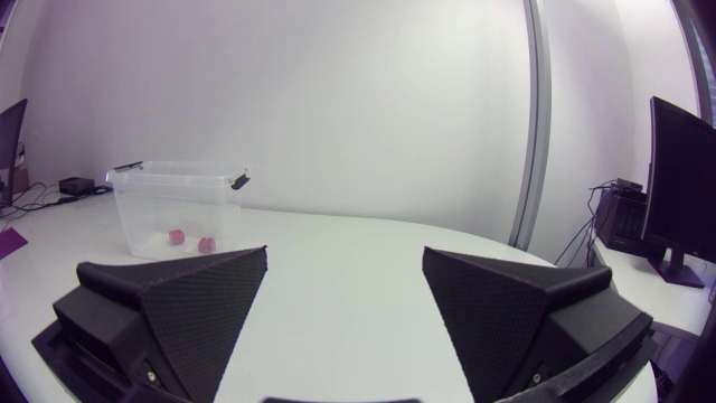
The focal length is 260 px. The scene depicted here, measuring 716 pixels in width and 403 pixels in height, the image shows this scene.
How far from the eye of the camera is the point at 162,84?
689mm

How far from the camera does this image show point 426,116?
76.3 centimetres

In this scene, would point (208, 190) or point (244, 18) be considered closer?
point (208, 190)

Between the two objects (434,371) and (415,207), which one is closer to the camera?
(434,371)

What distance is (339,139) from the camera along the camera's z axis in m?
0.769

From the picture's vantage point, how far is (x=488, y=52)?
714 millimetres

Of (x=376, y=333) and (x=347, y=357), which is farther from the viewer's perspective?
(x=376, y=333)

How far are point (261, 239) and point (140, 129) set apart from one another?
70.2cm

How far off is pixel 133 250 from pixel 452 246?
747mm

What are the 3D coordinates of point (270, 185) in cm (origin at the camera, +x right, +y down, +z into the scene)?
(-24.9, -1.1, 79.2)

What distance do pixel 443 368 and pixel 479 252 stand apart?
16.16 inches

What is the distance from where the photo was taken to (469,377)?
0.194ft

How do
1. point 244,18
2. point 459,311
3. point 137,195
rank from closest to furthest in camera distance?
point 459,311 < point 137,195 < point 244,18

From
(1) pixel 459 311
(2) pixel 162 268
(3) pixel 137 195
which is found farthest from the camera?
(3) pixel 137 195

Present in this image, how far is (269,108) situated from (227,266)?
2.466 ft

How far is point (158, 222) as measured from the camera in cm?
36.8

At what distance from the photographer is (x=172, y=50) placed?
663 millimetres

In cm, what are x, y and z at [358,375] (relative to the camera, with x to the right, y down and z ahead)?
(1.2, 21.1, 23.1)

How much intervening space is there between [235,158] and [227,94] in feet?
0.698

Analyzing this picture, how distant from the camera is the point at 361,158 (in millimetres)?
784

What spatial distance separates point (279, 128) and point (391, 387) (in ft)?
2.374

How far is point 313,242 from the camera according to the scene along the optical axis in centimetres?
58.8

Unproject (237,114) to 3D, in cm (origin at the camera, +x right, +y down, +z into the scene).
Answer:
(-35.2, -23.6, 73.6)
